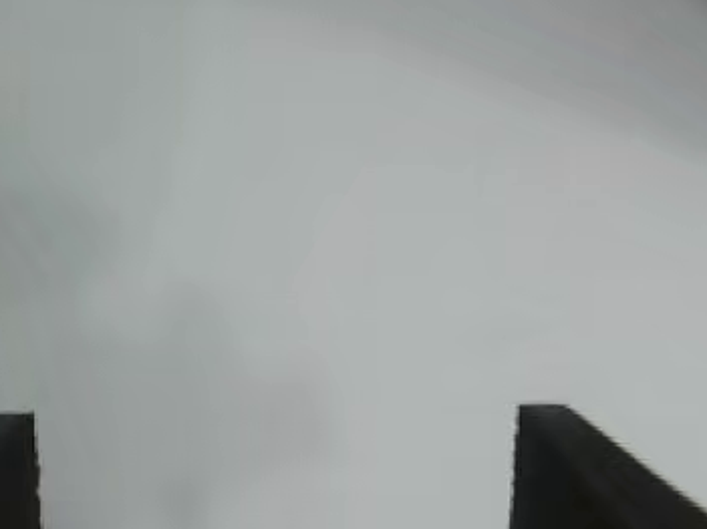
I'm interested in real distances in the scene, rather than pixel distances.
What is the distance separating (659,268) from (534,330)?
0.194 feet

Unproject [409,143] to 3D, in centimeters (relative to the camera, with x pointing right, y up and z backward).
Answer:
(2.5, 5.4, -46.2)

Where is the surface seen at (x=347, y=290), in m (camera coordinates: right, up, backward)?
(-0.002, -0.010, -0.411)

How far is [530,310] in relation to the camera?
1.334 feet

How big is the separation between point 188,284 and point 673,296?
7.40 inches

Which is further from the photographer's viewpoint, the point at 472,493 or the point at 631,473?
the point at 472,493

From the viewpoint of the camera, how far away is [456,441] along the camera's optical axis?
1.218 ft

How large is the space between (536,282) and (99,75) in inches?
9.07

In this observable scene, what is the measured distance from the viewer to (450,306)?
0.407 m

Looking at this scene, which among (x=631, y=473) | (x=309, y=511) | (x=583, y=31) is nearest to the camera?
(x=631, y=473)

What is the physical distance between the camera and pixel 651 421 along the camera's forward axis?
0.378m

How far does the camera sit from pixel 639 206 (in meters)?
0.440

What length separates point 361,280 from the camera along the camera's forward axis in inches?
16.30

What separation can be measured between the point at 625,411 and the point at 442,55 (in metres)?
0.200

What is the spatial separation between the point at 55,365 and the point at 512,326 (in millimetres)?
175

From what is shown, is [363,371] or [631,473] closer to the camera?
[631,473]

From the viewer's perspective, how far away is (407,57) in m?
0.498

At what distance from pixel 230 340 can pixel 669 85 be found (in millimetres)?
237

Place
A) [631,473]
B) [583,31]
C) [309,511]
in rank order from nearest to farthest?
[631,473]
[309,511]
[583,31]

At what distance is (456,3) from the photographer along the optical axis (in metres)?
0.523

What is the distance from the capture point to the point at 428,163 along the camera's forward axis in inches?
17.86

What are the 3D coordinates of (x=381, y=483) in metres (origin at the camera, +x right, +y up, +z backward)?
(0.009, -0.075, -0.360)
